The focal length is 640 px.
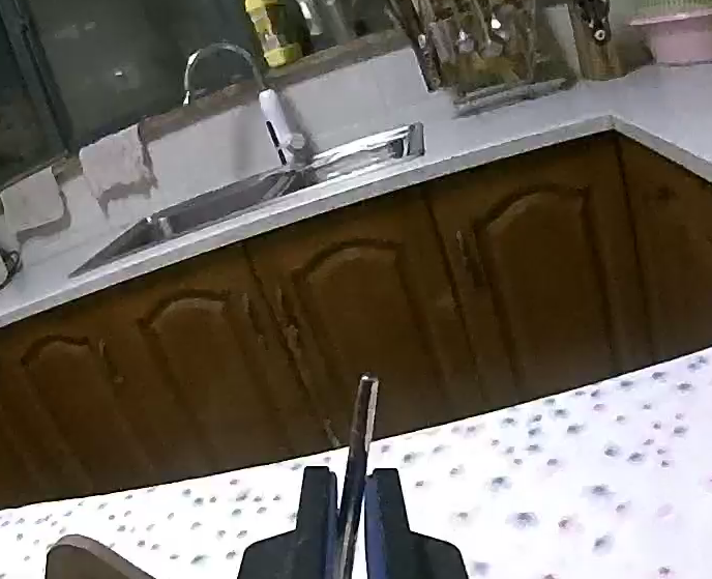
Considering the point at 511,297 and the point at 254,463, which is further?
the point at 254,463

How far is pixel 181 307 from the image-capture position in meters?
1.223

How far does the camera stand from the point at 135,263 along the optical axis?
46.89 inches

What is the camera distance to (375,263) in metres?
1.158

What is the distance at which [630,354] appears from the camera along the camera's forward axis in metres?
1.182

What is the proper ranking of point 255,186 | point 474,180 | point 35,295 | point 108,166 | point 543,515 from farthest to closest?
point 108,166 > point 255,186 > point 35,295 > point 474,180 > point 543,515

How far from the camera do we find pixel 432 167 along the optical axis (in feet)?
3.538

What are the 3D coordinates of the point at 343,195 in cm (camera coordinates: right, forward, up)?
(-2.2, 110.8, 16.5)

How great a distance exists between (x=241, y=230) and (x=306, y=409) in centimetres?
39.4

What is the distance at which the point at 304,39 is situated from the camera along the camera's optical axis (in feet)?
5.182

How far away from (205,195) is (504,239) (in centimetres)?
88.4

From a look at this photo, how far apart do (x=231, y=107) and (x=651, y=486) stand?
1.491 m

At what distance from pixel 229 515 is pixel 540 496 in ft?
0.738

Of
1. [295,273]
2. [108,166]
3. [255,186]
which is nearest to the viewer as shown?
[295,273]

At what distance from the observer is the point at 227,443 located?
1.337 meters

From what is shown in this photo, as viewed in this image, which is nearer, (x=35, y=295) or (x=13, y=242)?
(x=35, y=295)

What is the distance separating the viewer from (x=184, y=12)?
167.5 cm

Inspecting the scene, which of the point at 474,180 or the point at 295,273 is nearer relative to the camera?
the point at 474,180

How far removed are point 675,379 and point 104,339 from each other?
3.763 feet

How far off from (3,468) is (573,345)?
1.257 m

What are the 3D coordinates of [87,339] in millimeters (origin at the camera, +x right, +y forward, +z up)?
(-571, 1271, -102)

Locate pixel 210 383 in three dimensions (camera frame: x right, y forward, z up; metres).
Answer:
(-0.300, 1.283, -0.193)

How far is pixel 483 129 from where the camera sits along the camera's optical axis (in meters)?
1.213
